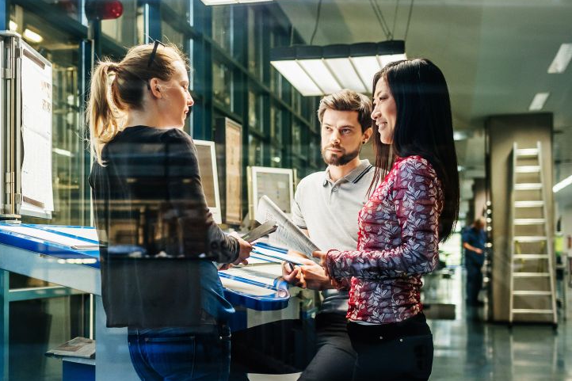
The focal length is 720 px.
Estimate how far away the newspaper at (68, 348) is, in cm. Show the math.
Endpoints: (46, 352), (95, 353)
Physical size ≈ 16.6 cm
Size in pixels = sqrt((95 - 46)^2 + (353 - 352)^2) = 49 px
Distance = focal length * physical size / size in pixels = 720 * 16.6 / 49 = 243.9 cm
